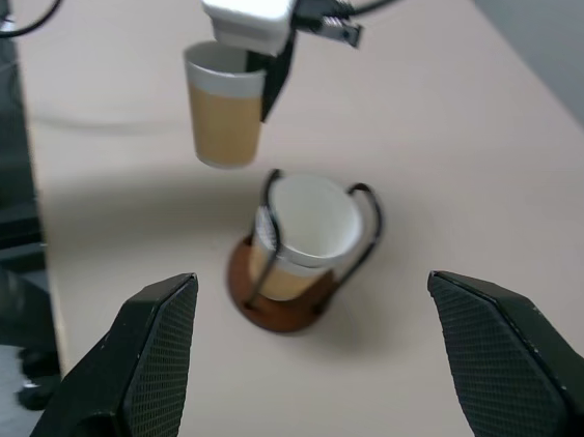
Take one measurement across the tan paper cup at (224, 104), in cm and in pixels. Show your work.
True span ≈ 5.3 cm
Opposite edges: (191, 108), (261, 100)
Span in the image = √((261 − 191)² + (108 − 100)²) = 70 px
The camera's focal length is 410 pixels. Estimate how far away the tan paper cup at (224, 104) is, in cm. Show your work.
Distance from the camera = focal length × true span ÷ span in the image = 410 × 5.3 ÷ 70 = 31.0 cm
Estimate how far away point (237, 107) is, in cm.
29.6
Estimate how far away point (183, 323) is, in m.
0.091
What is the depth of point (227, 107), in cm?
29.5
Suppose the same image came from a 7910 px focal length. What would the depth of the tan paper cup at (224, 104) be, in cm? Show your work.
Distance from the camera = focal length × true span ÷ span in the image = 7910 × 5.3 ÷ 70 = 598.9 cm
